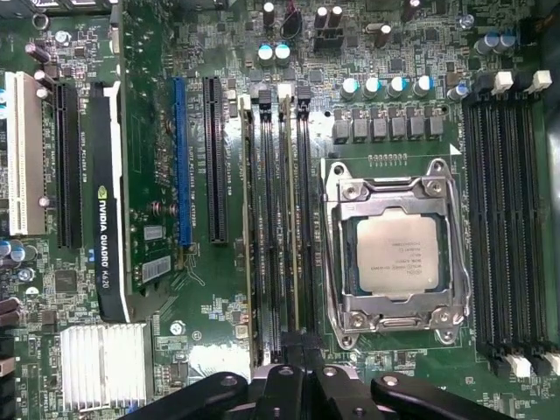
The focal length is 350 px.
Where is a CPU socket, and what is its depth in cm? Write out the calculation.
Position in the image: (397, 277)
Edges: (393, 177), (399, 330)
Size in the image = √((399 − 393)² + (330 − 177)²) = 153 px
Physical size ≈ 8.3 cm
Depth = focal length × physical size / size in the image = 350 × 8.3 / 153 = 19.0 cm
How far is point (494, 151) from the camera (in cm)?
19.0
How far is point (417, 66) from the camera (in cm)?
19.5
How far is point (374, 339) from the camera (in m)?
0.19
